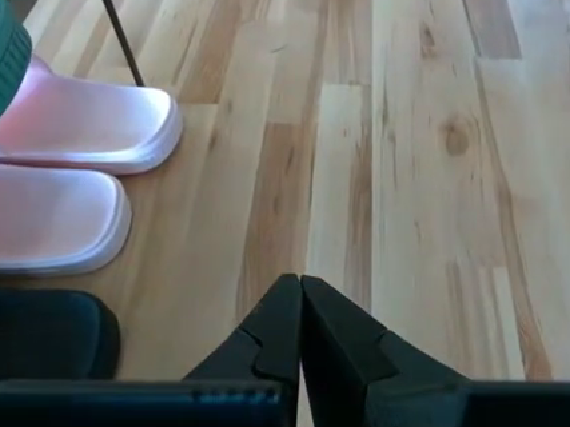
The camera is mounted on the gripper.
farthest of point (52, 22) and point (514, 330) = Point (52, 22)
est. distance point (402, 350) to point (52, 22) = 20.6 inches
deeper of point (38, 370) and point (54, 260) = Point (54, 260)
point (278, 139) observed depth = 14.0 inches
point (38, 370)–point (54, 260) distance = 2.8 inches
depth reading for point (54, 27) = 17.7 inches
point (402, 350) distance to camera = 2.7 inches
